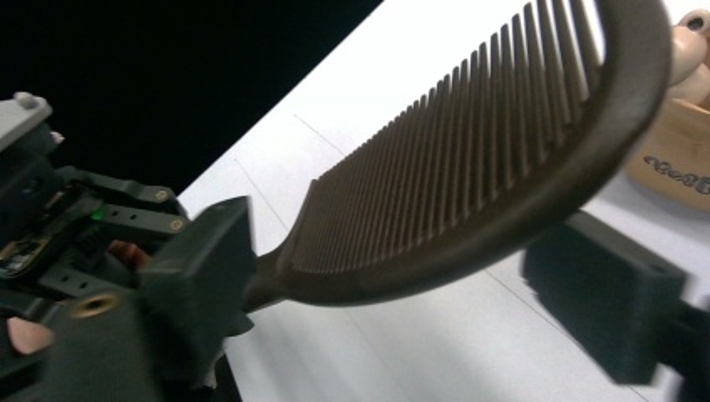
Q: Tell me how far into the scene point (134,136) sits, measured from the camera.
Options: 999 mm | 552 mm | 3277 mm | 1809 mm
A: 999 mm
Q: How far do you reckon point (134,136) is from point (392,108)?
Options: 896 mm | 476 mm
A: 896 mm
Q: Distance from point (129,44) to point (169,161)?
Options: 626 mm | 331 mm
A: 331 mm
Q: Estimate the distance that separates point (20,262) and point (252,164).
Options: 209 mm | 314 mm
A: 314 mm
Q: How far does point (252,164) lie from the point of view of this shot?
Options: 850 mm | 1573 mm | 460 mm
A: 460 mm
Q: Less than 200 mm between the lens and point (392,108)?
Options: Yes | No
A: No
